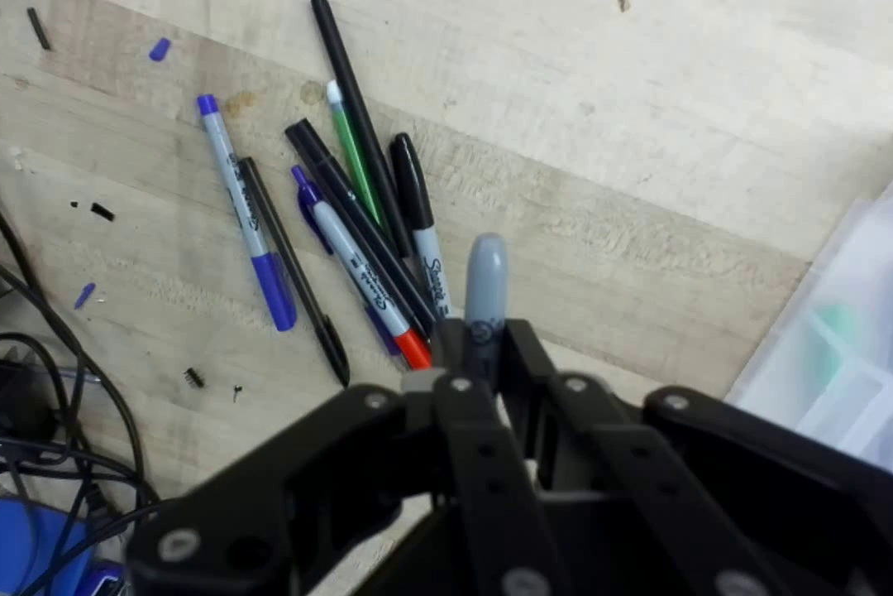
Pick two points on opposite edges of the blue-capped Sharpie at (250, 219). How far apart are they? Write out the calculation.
Real size ≈ 13.5 cm
Opposite edges: (206, 95), (290, 329)
Size in the image = √((290 - 206)² + (329 - 95)²) = 249 px
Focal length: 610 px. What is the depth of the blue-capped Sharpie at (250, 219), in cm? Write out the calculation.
Depth = focal length · real size / size in the image = 610 · 13.5 / 249 = 33.1 cm
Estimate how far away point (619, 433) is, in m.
0.10
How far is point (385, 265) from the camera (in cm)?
32.7
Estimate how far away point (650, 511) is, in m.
0.09
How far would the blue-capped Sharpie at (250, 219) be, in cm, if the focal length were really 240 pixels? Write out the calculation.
Depth = focal length · real size / size in the image = 240 · 13.5 / 249 = 13.0 cm
